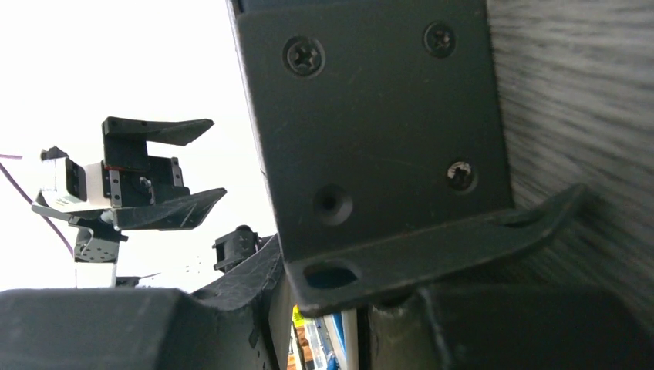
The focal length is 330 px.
Assess if the spot at pixel <126, 223> is at a larger distance from the camera than the spot at pixel <167, 179>. Reply YES or NO.
Answer: NO.
What's the length of the vector from the spot at pixel <377, 249> to the spot at pixel <433, 112>? Use millimeters.
Answer: Around 27 millimetres.
whats closer to the camera the spot at pixel <377, 249> or the spot at pixel <238, 222>
Answer: The spot at pixel <377, 249>.
Find the distance between the spot at pixel <285, 182> and the camera. Use millimeters.
Answer: Around 57 millimetres.
Please estimate how far the spot at pixel <238, 222> lies from the spot at pixel <285, 182>. Use millimeters.
Answer: Around 919 millimetres.
From the camera, how far is the spot at pixel <433, 112>? Use millimeters.
Answer: Around 60 millimetres.
If I'm looking through this camera, how far away is the spot at pixel <392, 233>? Use millimeters.
Answer: Around 61 millimetres.
